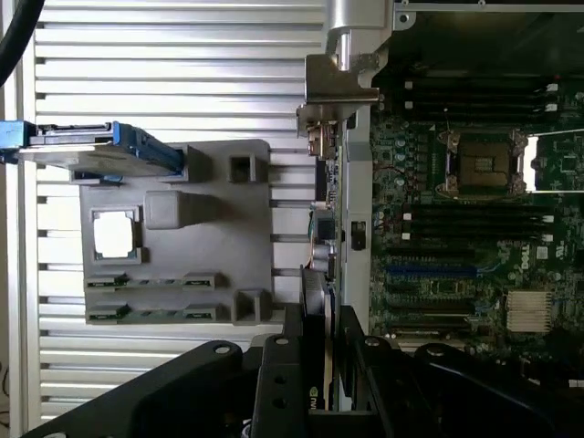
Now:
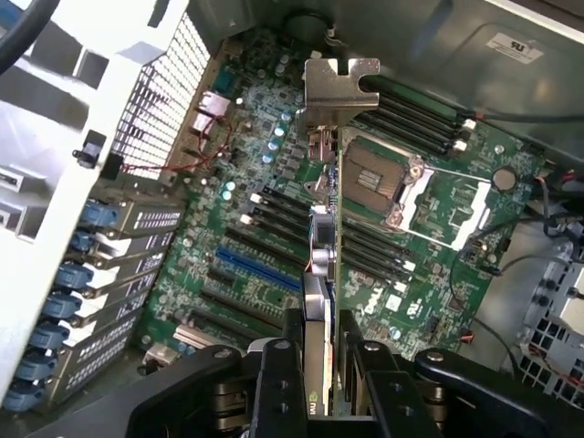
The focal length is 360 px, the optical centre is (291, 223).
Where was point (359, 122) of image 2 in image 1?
[456, 122]
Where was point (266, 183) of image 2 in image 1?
[404, 201]
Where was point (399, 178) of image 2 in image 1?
[508, 153]
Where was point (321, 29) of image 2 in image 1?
[408, 64]
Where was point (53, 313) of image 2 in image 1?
hidden
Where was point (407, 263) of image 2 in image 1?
[544, 217]
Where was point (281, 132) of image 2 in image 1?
[402, 157]
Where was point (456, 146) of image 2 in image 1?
[549, 109]
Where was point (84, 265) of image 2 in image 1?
hidden
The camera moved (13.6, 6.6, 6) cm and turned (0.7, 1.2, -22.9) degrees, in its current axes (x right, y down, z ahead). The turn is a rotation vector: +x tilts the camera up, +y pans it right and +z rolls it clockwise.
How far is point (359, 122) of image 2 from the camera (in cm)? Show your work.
Same point in image 1: (456, 122)
Lens distortion: small
Corrected for the turn = (456, 122) rotated by (-0.7, -1.2, 22.9) degrees = (472, 197)
Shift in x = 472 − 359 = 113 px
Pixels from centre = 472 − 291 = 181 px
Depth = (focal length × move right − pixels from centre × move ahead) ÷ shift = (360 × 13.6 − 181 × 6) ÷ 113 = (4896 − 1086) ÷ 113 = 3810 ÷ 113 = 33.7 cm
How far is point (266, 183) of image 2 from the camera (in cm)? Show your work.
Same point in image 1: (404, 201)
Lens distortion: small
Corrected for the turn = (404, 201) rotated by (-0.7, -1.2, 22.9) degrees = (395, 249)
Shift in x = 395 − 266 = 129 px
Pixels from centre = 395 − 291 = 104 px
Depth = (focal length × move right − pixels from centre × move ahead) ÷ shift = (360 × 13.6 − 104 × 6) ÷ 129 = (4896 − 624) ÷ 129 = 4272 ÷ 129 = 33.1 cm
